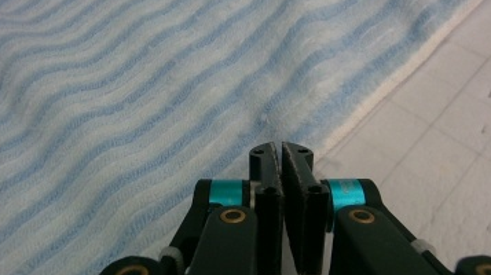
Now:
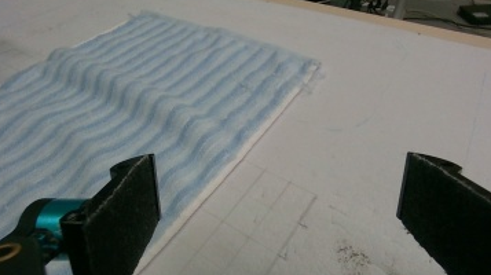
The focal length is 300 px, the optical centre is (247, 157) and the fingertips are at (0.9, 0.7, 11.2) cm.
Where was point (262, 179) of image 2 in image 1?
[485, 69]
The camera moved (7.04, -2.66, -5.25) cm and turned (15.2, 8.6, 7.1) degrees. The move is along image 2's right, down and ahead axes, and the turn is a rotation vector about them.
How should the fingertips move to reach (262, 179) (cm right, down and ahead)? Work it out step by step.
Match in image 1: (485, 69)
Lens distortion: small
Without the rotation = (485, 69) rotated by (-15.2, -8.6, -7.1) degrees = (404, 133)
Parallax in x = 404 - 262 = 142 px
Pixels from centre = 404 - 247 = 157 px
Depth = (focal length · move right - pixels from centre · move ahead) / parallax = (300 · 7.04 - 157 · (-5.25)) / 142 = (2112 - (-824.25)) / 142 = 2936.25 / 142 = 20.7 cm
Right of the camera = (x - centre x) · depth / focal length = (262 - 247) · 20.7 / 300 = 1.0 cm
Down from the camera = (y - centre y) · depth / focal length = (179 - 157) · 20.7 / 300 = 1.5 cm
Offset = (right, down, depth) - fingertips = (1.0, 1.5, 20.7) - (0.9, 0.7, 11.2) = (0.1, 0.8, 9.5) cm
Between the fingers? no
